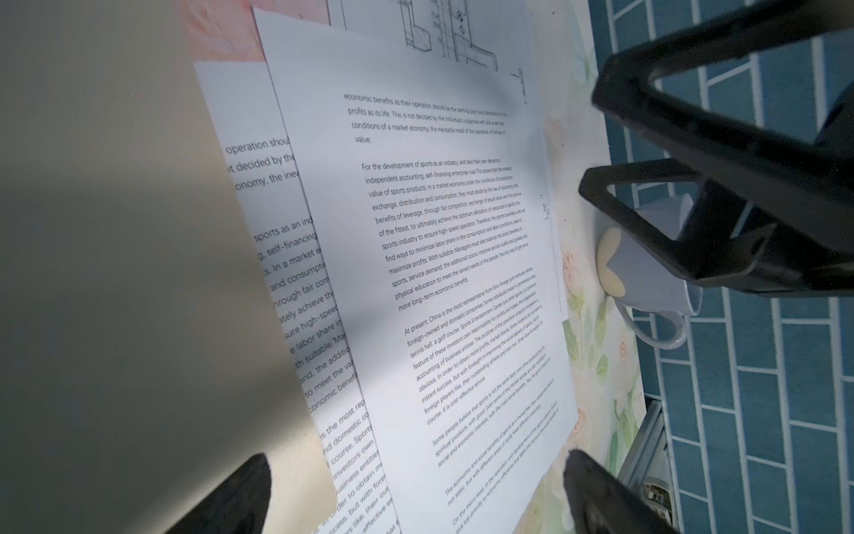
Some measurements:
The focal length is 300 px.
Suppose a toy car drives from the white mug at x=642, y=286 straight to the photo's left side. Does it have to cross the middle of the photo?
yes
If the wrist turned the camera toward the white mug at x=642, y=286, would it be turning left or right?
right
